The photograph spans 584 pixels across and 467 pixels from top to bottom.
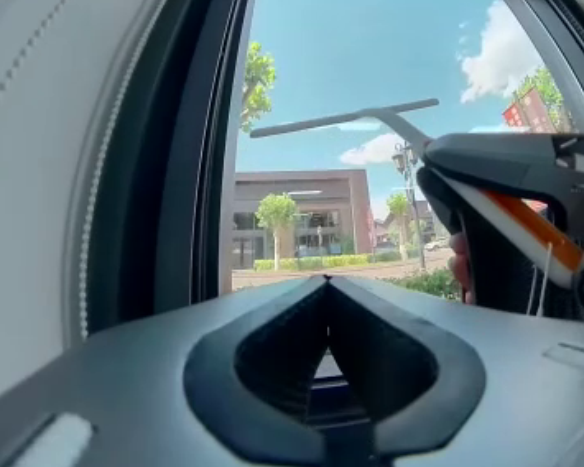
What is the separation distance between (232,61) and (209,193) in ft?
0.473

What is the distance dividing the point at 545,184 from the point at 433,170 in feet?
0.206

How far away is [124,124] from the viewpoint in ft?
0.506

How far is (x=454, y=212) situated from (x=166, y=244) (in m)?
0.189

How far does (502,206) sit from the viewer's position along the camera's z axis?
0.099 meters

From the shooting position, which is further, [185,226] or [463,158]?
[185,226]

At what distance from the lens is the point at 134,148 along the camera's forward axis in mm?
158

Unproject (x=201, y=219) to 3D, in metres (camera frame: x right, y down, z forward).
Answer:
(-0.069, -0.009, 0.191)

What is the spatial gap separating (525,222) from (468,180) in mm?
37

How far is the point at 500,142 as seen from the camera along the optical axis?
0.092 metres

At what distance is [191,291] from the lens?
0.176 m

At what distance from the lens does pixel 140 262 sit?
0.167 metres

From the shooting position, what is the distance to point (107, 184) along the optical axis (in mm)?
149

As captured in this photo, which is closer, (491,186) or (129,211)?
(491,186)

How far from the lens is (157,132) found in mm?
173

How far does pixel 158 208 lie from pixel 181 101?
0.304 ft

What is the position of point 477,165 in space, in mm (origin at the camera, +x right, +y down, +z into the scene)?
(93, -29, 101)

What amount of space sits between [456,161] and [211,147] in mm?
186

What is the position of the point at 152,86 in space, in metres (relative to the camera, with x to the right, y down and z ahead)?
(-0.114, -0.106, 0.162)

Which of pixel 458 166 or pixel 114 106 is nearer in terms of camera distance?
pixel 458 166

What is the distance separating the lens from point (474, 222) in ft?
0.380
